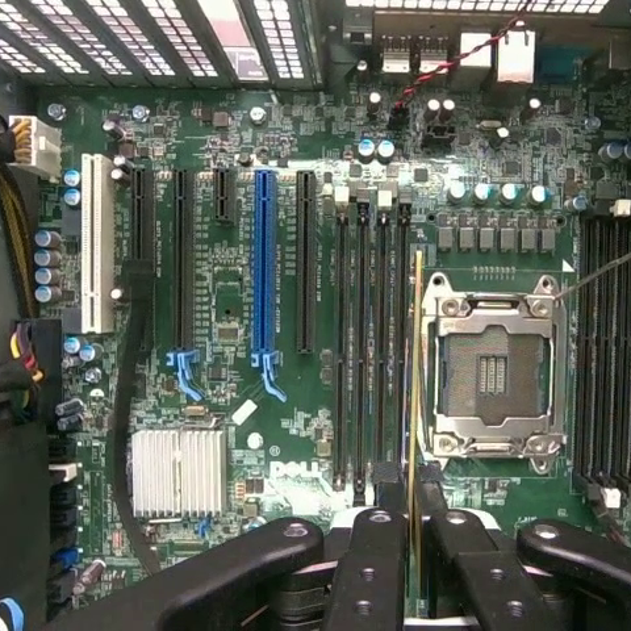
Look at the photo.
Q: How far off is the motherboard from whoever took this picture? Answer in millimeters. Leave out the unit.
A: 262
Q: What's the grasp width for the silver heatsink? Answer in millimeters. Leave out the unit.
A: 47
